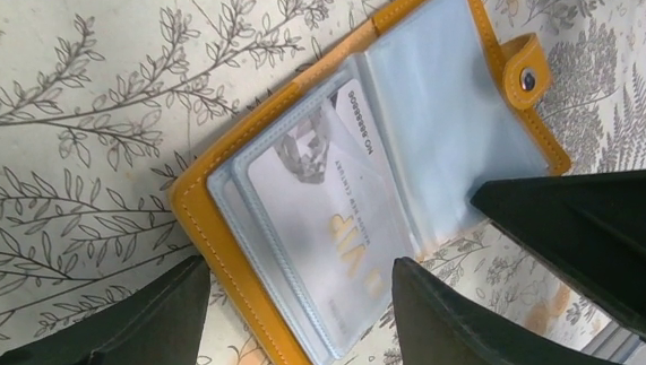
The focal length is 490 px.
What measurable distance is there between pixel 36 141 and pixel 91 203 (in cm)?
2.0

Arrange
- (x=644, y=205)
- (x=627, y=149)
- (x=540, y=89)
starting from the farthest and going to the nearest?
(x=627, y=149) > (x=540, y=89) > (x=644, y=205)

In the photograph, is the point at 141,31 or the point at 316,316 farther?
the point at 316,316

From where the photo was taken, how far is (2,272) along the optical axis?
11.3 centimetres

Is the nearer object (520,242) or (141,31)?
(141,31)

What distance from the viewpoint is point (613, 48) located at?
336 millimetres

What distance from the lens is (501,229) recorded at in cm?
21.0

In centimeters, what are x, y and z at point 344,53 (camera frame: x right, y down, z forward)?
(0.7, -4.5, 17.2)

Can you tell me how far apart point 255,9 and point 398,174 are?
82 mm

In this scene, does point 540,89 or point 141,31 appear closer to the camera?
point 141,31

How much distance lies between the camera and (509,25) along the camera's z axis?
24.4 cm

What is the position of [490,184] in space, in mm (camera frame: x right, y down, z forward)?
(71, 1, 210)

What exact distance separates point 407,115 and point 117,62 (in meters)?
0.107

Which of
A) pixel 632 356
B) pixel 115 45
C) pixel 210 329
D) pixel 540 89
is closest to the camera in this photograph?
pixel 115 45

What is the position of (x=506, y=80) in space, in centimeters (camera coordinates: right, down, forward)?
(7.6, -4.2, 20.5)

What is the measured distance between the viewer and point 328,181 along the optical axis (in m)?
0.168

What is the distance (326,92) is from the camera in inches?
6.49

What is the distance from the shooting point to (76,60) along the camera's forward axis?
11.7cm

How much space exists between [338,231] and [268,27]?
0.072 metres

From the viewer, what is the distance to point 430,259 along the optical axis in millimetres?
234

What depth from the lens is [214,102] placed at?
0.470 feet

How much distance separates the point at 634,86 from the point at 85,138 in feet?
1.291

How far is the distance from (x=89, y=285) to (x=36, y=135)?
0.137ft
